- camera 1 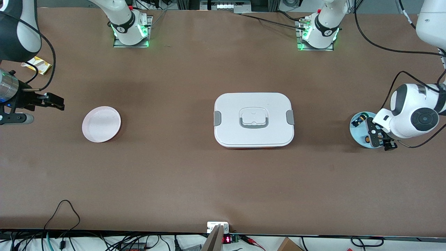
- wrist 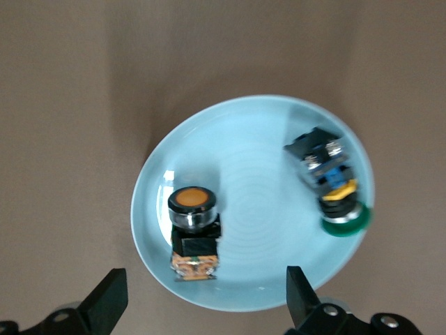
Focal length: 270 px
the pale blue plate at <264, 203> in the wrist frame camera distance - 22cm
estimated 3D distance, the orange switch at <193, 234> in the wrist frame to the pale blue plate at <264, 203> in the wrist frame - 7cm
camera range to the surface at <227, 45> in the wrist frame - 18cm
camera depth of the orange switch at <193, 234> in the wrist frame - 19cm
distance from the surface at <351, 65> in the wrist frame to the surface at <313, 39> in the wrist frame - 3cm
